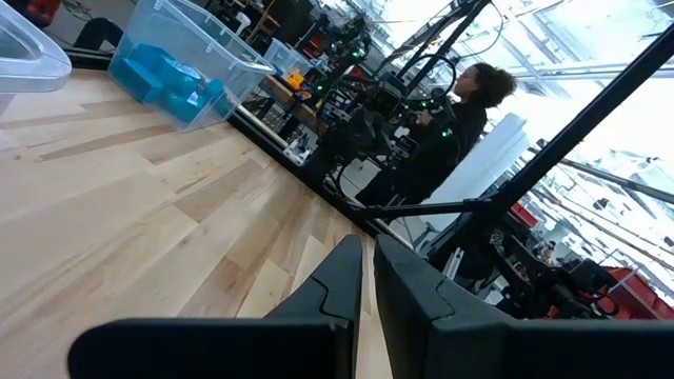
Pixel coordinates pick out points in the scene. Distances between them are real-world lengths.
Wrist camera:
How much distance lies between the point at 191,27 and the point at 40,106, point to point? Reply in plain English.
The distance separating the point at 191,27 and the point at 40,106 is roughly 8.2 in.
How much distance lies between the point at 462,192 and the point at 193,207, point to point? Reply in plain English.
The distance separating the point at 462,192 and the point at 193,207 is roughly 212.0 in.
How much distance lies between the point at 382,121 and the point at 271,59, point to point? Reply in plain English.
The distance separating the point at 382,121 and the point at 271,59 is roughly 61.1 in.
